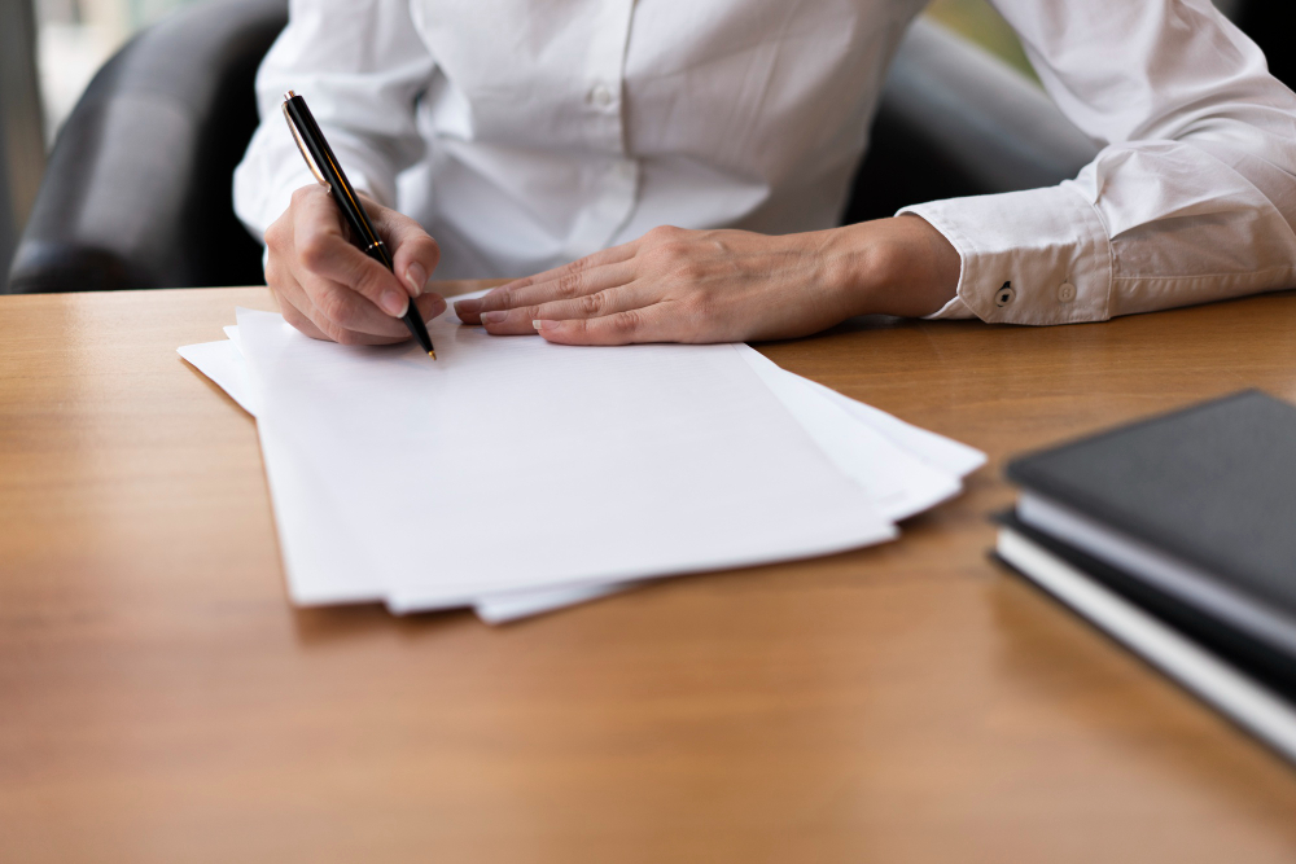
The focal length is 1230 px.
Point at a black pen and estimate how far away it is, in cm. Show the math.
Pixel: (344, 197)
Edges: (287, 93), (434, 358)
Size in pixels = √((434 - 287)² + (358 - 93)²) = 303 px
Real size ≈ 12.1 cm
Distance = focal length × real size / size in pixels = 1230 × 12.1 / 303 = 49.1 cm
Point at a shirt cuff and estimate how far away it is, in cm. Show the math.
Pixel: (1027, 257)
Edges: (900, 213), (1110, 277)
Size in pixels = √((1110 - 900)² + (277 - 213)²) = 220 px
Real size ≈ 9.3 cm
Distance = focal length × real size / size in pixels = 1230 × 9.3 / 220 = 52.0 cm
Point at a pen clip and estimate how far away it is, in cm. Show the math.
Pixel: (303, 148)
Edges: (283, 104), (329, 191)
Size in pixels = √((329 - 283)² + (191 - 104)²) = 98 px
Real size ≈ 4.1 cm
Distance = focal length × real size / size in pixels = 1230 × 4.1 / 98 = 51.5 cm
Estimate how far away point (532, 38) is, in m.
0.653
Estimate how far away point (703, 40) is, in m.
0.643
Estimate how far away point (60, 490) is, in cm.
40.1
